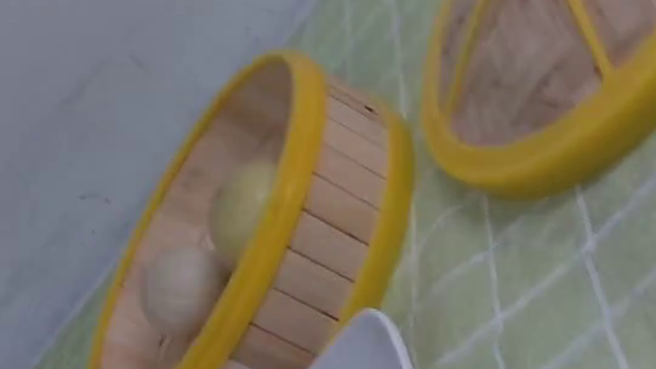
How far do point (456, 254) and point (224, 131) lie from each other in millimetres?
227

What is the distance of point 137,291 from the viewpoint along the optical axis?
2.091ft

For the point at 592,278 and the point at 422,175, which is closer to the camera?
the point at 592,278

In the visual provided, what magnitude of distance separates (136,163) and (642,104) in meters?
0.621

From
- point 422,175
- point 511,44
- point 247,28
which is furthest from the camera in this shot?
point 247,28

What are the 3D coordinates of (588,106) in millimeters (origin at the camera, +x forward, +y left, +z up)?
(390, -93, 28)

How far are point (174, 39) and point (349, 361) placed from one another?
1.529ft

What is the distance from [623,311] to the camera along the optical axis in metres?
0.348

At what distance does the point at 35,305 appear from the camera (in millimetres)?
1027

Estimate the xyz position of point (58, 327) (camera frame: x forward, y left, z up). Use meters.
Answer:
(1.040, 0.251, -0.134)

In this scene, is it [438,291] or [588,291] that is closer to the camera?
[588,291]

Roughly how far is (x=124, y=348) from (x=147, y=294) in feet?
0.107

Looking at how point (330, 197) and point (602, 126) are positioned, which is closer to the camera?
point (602, 126)

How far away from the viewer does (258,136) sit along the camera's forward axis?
629 millimetres

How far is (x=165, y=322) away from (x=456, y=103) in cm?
21.7

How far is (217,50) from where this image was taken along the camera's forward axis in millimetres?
866

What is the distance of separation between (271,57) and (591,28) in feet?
0.716

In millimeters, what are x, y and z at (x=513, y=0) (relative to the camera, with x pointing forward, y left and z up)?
(445, -75, 74)

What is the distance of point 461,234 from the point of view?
1.518ft

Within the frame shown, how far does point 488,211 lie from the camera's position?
0.453 m

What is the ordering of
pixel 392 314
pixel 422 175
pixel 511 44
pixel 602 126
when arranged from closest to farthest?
pixel 602 126
pixel 511 44
pixel 392 314
pixel 422 175

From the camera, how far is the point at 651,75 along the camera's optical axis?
1.212 ft

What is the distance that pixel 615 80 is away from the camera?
1.254ft
